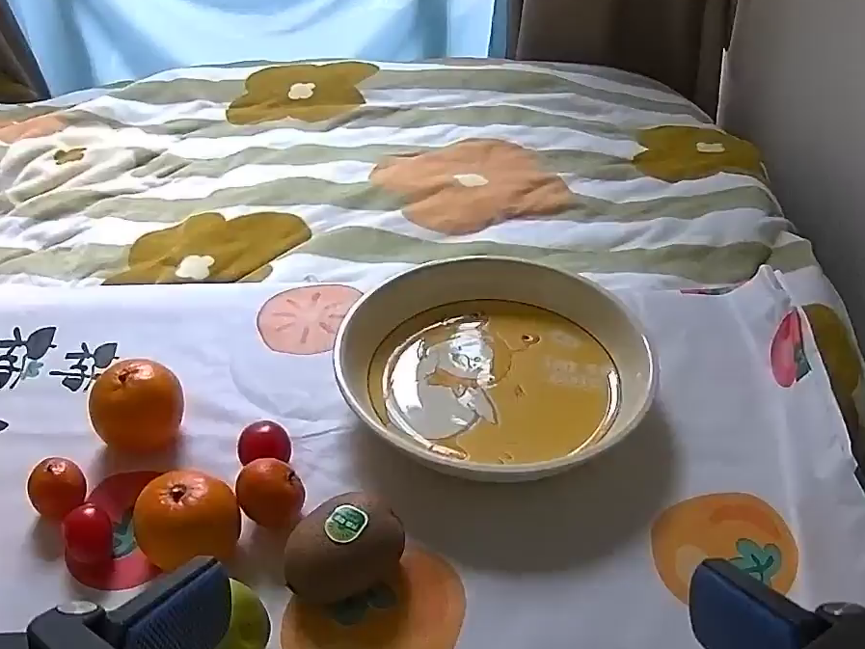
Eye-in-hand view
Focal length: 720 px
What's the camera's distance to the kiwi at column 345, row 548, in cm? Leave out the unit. 34.0
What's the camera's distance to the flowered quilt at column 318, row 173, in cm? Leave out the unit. 104.3
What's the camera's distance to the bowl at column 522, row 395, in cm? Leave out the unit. 45.7
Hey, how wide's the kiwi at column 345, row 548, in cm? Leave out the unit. 6.3
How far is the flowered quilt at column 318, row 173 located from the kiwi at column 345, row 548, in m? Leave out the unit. 0.830
